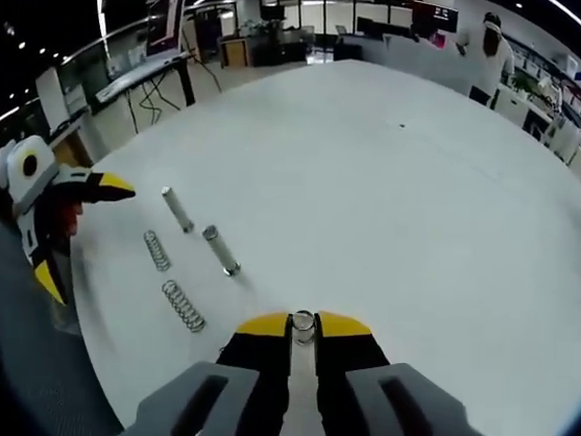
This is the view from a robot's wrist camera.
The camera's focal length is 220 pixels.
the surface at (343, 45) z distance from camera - 3129 mm
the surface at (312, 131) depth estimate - 351 mm
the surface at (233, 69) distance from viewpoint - 3842 mm
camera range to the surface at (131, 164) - 349 mm
